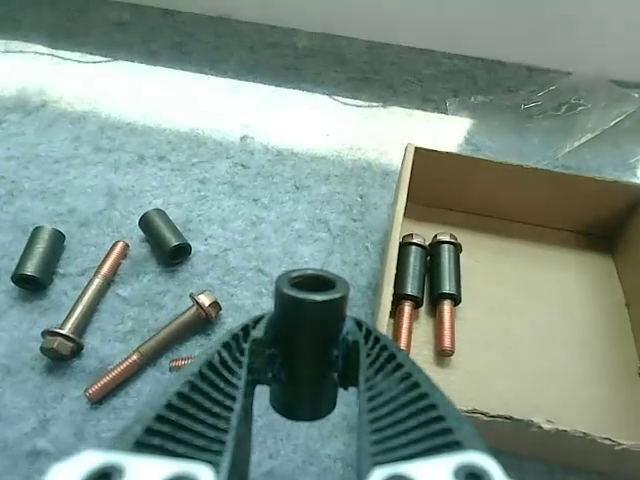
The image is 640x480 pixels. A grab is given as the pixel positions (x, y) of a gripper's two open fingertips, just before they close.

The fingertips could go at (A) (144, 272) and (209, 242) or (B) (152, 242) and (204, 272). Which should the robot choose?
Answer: A

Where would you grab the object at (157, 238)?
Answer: [[133, 256], [196, 226]]

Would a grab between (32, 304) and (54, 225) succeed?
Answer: Yes

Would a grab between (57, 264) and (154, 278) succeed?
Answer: No

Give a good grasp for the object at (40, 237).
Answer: [[10, 261], [77, 264]]

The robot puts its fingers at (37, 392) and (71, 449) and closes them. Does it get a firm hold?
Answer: No

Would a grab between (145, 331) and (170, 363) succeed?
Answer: Yes

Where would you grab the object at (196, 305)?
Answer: [[142, 325], [171, 371]]

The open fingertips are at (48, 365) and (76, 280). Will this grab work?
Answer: No

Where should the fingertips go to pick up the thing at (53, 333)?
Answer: [[49, 381], [77, 322]]

